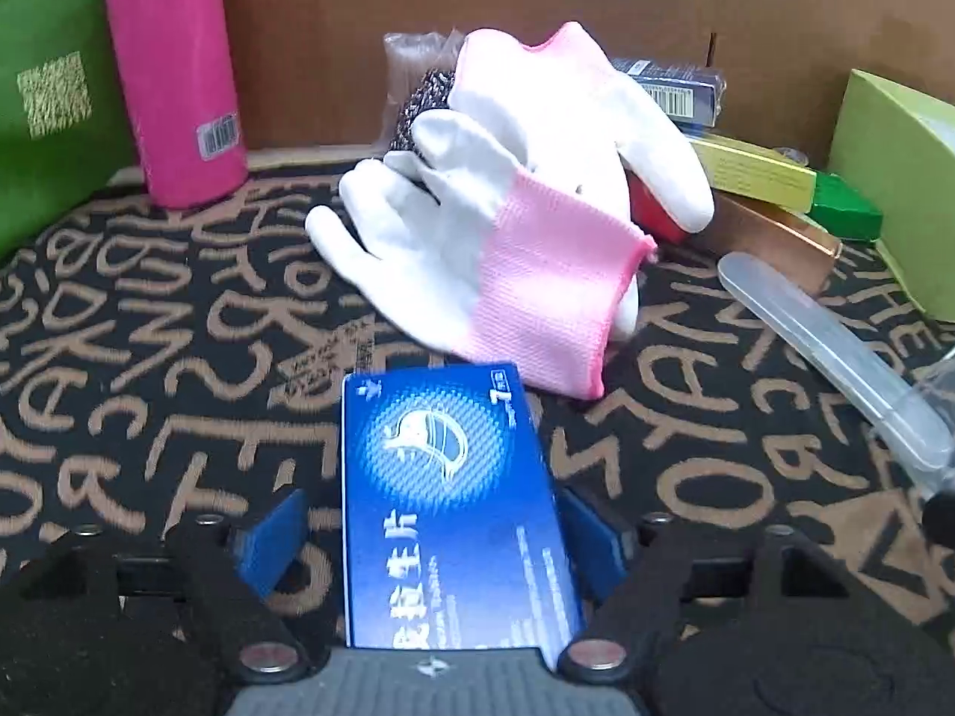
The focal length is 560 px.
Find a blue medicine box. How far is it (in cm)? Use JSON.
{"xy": [451, 504], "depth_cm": 13.6}
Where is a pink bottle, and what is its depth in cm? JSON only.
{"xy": [171, 34], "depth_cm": 22.7}
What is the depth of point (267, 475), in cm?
17.2
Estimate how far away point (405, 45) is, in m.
0.28
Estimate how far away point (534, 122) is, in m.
0.20
